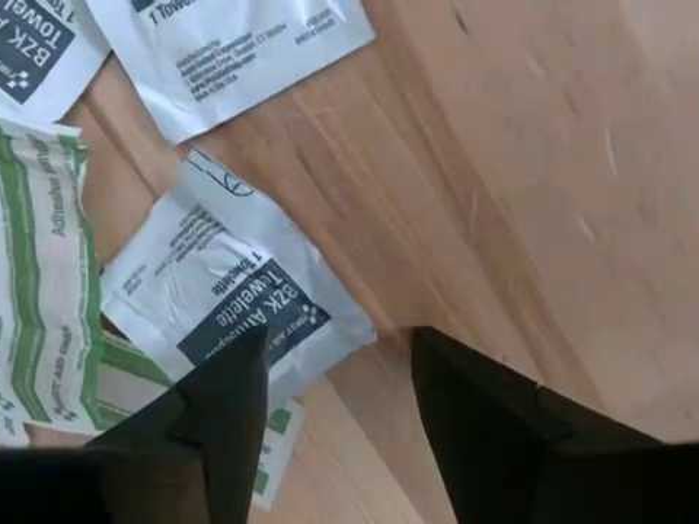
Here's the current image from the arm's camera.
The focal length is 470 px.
Q1. Sorting the white packet at column 213, row 53 and the green-and-white bandage strip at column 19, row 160 by pixel row counted from the top, smallest first, which ends up first in the list: the white packet at column 213, row 53 or the green-and-white bandage strip?
A1. the white packet

Q2. If the camera rolled a half turn around its lens axis, which side of the image would the green-and-white bandage strip be on, right or left?
A2. right

Q3. Suppose the white packet at column 213, row 53 and a cup placed at the exact middle of the image trade positions. Which way does the white packet at column 213, row 53 travel, left or right?
A3. right

Q4. Which half of the photo could be discarded by mistake without losing the green-and-white bandage strip, left or right?
A4. right

Q5. Turned upside down by a half turn, would the image show the white packet at column 213, row 53 in its right half?
A5. yes

